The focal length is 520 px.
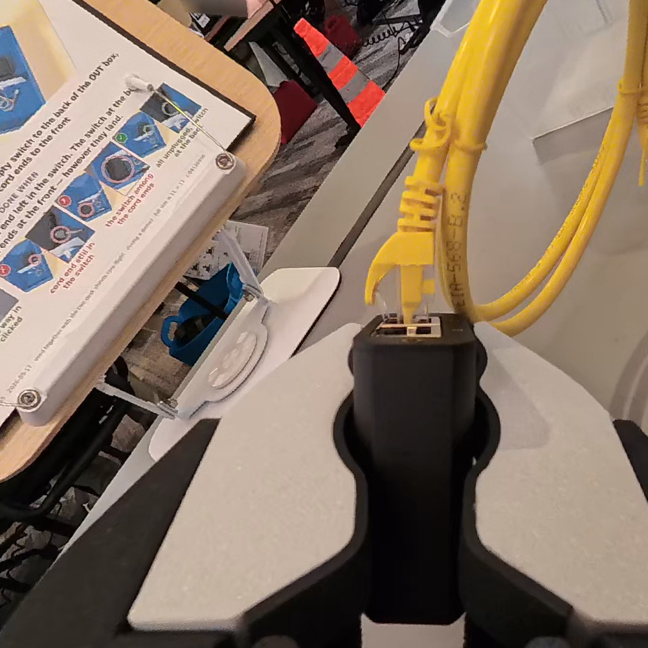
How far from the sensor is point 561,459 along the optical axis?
0.078m

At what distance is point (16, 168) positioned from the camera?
1.273 feet

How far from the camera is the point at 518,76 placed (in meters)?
0.327

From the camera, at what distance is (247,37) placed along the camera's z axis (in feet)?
9.499

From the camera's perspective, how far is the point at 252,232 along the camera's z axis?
2.435 m

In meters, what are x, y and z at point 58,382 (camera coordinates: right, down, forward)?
(-0.151, 0.038, 0.340)

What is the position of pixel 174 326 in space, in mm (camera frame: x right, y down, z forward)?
(-599, 31, 2373)

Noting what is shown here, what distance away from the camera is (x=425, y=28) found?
128.99 inches

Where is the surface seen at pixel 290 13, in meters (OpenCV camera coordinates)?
(-0.117, -1.438, 2.667)

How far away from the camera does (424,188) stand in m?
0.106

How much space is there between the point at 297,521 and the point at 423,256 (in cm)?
5.8

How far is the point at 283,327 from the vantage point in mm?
481

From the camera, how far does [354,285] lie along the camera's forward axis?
1.437ft
